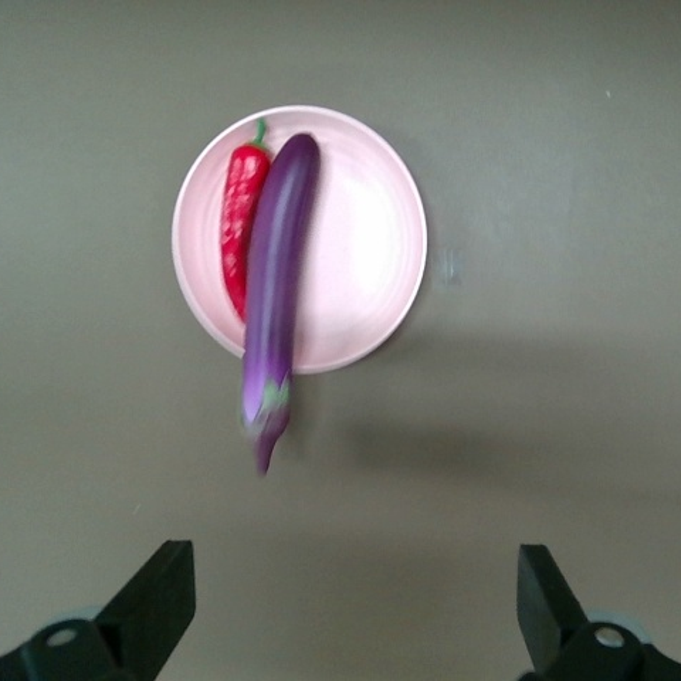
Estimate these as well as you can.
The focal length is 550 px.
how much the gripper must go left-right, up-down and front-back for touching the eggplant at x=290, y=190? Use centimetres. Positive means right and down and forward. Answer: (-6.4, -15.3, 24.4)
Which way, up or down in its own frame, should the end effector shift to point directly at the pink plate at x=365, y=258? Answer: up
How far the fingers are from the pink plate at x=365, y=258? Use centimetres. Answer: 29.7
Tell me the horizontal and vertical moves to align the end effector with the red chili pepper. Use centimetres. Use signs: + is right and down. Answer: (-9.7, -17.4)
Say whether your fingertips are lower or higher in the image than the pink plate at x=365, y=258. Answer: lower
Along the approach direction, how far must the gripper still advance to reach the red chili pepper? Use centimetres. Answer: 25.7
